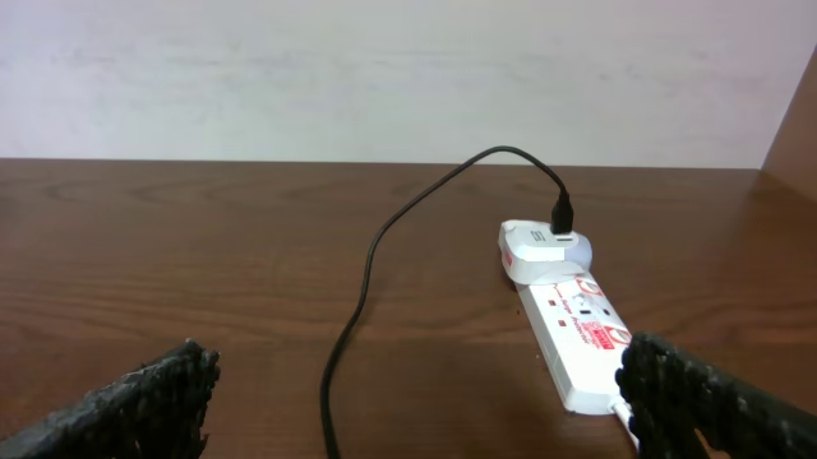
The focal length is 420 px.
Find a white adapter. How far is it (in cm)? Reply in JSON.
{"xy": [582, 335], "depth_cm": 29.3}
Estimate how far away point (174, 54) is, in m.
0.533
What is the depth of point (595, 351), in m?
0.281
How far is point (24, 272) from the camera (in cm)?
38.1
